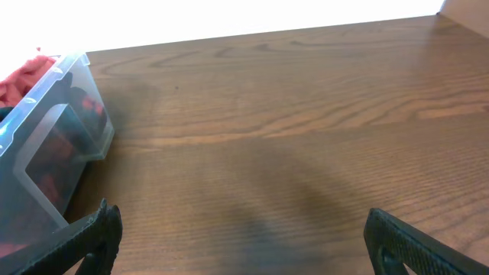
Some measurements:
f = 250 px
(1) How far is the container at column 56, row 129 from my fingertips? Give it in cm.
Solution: 25.5 cm
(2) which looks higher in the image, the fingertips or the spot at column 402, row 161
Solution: the spot at column 402, row 161
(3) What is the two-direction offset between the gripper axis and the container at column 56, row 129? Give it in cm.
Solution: left: 19.4 cm and down: 2.8 cm
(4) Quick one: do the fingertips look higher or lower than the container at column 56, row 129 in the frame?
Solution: lower
